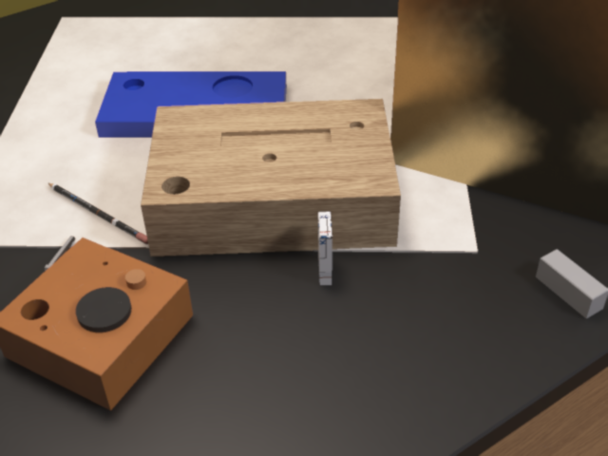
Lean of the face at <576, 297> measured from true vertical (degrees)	0
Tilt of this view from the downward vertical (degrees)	48
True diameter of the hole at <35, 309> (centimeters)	2.1
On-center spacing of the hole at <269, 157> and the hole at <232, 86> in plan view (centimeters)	18.3
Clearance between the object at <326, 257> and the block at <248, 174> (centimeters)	1.2
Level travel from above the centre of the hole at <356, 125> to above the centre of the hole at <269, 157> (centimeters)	9.2
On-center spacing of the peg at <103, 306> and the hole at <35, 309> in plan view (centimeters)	5.4
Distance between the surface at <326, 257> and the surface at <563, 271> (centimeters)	19.3
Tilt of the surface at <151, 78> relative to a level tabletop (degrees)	0
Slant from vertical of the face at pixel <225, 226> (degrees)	0
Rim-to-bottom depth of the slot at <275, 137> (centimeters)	0.5
